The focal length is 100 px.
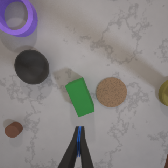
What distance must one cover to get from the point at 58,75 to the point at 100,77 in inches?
5.01

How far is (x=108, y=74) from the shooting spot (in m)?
0.301

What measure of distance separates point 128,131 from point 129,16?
13.60 inches

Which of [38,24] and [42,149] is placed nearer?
[38,24]

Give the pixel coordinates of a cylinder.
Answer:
(13,129)

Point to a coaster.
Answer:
(111, 92)

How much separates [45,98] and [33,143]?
0.163 metres

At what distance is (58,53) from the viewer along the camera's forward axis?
0.976 ft

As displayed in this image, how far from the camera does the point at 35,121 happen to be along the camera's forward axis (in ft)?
1.118

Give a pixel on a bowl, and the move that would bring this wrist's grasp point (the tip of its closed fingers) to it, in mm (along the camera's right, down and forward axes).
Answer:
(32, 67), offset (-142, -120, 153)

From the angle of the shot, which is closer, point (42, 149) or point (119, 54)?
point (119, 54)

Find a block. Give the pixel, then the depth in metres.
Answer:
(80, 97), 0.258 metres

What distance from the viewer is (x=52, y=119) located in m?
0.337

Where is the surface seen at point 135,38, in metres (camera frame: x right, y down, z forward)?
(0.145, -0.128, 0.278)

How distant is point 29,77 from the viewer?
304mm

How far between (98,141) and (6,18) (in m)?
0.452

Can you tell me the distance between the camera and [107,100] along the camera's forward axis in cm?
31.1

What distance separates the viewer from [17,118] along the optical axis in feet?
1.122

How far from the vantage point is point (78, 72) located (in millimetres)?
304

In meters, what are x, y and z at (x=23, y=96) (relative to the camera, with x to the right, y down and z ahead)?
(-0.183, 0.037, 0.327)
